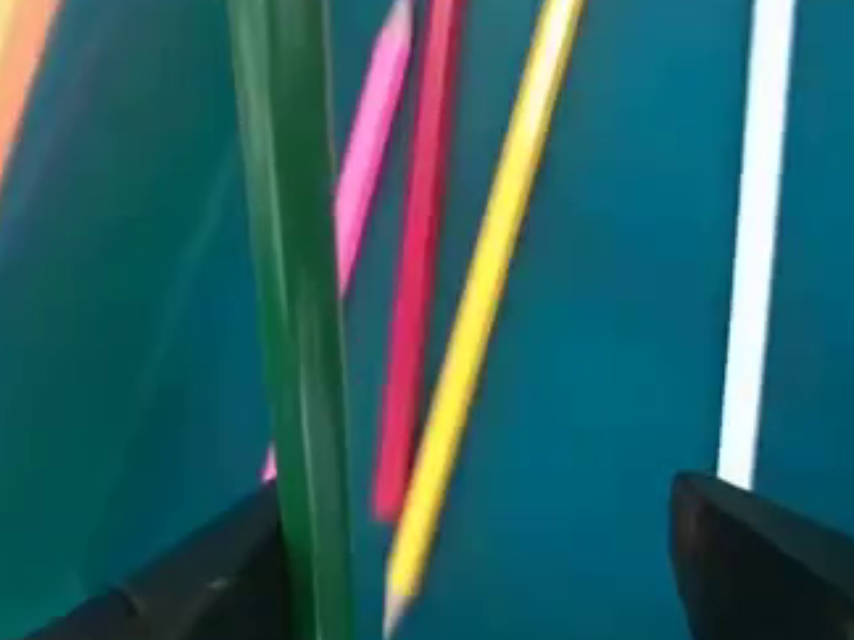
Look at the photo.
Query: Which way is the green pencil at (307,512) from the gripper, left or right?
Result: left
